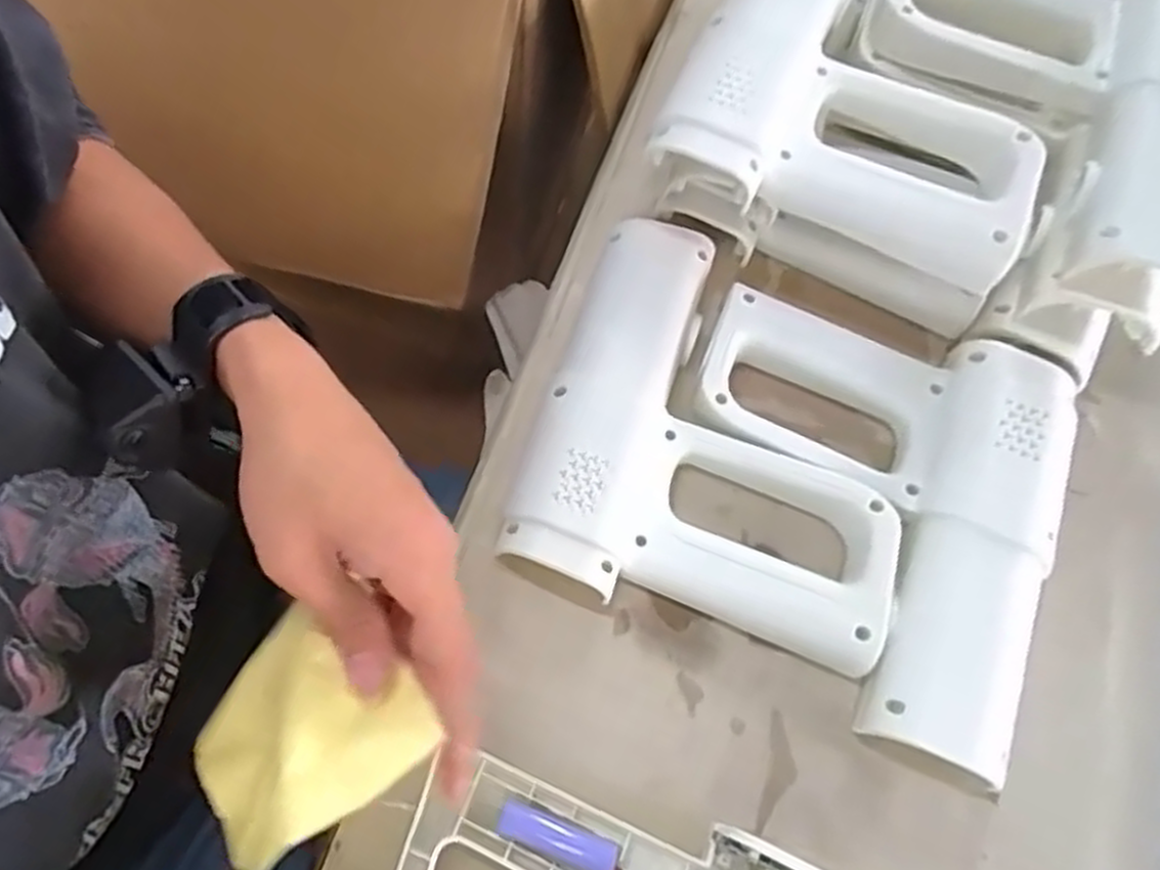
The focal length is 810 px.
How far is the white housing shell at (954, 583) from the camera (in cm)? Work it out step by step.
Edge pixels: (967, 339), (877, 738)
Physical size ≈ 19.8 cm
Apparent size = √((967 − 877)² + (738 − 339)²) = 409 px
Distance = focal length × physical size / apparent size = 810 × 19.8 / 409 = 39.2 cm
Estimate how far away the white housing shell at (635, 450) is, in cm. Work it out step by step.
Edge pixels: (534, 418), (900, 540)
Physical size ≈ 19.8 cm
Apparent size = √((900 − 534)² + (540 − 418)²) = 386 px
Distance = focal length × physical size / apparent size = 810 × 19.8 / 386 = 41.5 cm
